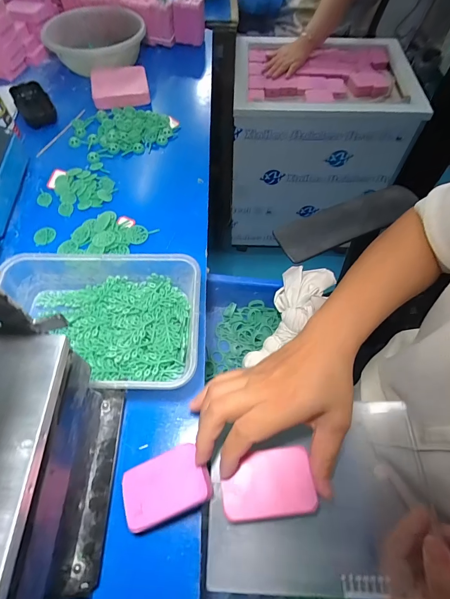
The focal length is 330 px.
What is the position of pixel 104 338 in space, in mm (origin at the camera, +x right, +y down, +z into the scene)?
(-125, 41, 341)

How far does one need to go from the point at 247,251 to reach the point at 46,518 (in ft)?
3.970

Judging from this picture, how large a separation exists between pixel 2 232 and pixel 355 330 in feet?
1.425

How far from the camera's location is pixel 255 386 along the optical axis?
262 millimetres

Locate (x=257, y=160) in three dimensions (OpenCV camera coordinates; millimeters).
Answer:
(96, -410, 972)

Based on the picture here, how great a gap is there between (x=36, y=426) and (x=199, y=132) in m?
0.517

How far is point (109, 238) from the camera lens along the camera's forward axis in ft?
1.345

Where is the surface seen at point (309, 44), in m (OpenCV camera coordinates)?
(0.245, -0.736, 0.950)

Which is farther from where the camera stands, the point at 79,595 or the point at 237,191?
the point at 237,191

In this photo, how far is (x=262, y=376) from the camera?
0.271 meters

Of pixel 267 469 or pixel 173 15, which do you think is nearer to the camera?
pixel 267 469

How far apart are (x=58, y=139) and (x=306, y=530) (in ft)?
2.038

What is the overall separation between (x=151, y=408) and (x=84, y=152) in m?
0.425

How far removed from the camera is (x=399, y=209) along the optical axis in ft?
1.690

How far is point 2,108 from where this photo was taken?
494mm

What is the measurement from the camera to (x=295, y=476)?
25.4 cm

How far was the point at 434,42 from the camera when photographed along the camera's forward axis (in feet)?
5.807

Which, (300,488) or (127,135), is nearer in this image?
(300,488)

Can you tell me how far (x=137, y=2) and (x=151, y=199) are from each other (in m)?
0.478

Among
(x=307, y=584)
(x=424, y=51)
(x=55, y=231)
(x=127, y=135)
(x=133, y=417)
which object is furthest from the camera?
(x=424, y=51)

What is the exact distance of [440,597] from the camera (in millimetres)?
210

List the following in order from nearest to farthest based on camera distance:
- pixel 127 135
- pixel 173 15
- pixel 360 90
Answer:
pixel 127 135
pixel 173 15
pixel 360 90

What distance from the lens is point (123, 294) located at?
368 mm
